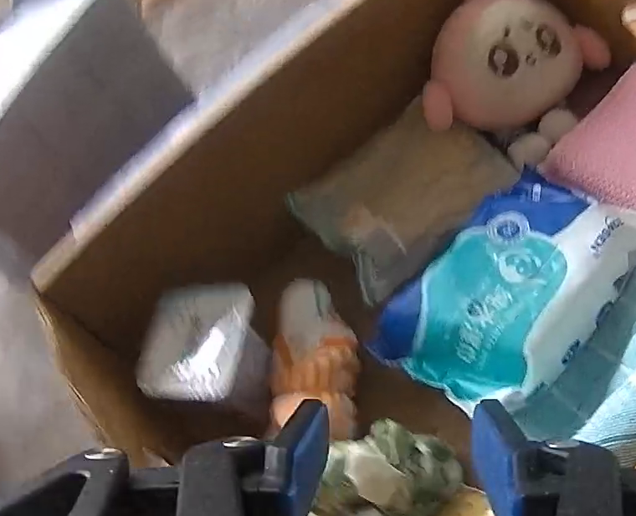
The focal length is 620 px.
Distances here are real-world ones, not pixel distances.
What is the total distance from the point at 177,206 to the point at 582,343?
0.242m

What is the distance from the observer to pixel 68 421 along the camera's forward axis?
1.155 m

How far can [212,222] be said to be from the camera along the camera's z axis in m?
0.390

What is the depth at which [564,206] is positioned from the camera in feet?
0.993

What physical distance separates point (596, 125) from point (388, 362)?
189 mm

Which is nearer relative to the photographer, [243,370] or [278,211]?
[243,370]

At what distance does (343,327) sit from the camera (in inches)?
13.76

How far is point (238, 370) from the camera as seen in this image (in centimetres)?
32.6

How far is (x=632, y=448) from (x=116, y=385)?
26.0 centimetres

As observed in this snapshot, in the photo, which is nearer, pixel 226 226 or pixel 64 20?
pixel 226 226

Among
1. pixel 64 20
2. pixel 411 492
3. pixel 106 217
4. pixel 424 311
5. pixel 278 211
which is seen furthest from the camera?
pixel 64 20

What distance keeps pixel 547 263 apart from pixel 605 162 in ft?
0.292

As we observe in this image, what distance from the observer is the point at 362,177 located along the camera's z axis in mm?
394

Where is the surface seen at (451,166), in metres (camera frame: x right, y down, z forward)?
(0.081, -0.057, 0.374)

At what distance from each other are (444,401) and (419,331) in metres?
0.041

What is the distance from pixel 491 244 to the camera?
307 millimetres

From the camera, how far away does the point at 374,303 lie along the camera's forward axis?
0.361 meters

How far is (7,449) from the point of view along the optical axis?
1184 millimetres

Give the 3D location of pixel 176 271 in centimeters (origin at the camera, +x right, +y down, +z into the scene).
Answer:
(-9.0, 0.8, 39.1)

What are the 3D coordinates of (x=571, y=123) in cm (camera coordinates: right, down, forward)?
(15.7, -8.6, 36.3)

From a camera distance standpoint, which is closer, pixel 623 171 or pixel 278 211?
pixel 623 171

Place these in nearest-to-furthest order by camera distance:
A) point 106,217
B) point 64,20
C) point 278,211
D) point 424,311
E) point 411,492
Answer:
point 411,492 → point 424,311 → point 106,217 → point 278,211 → point 64,20

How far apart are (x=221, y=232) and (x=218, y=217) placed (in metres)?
0.011
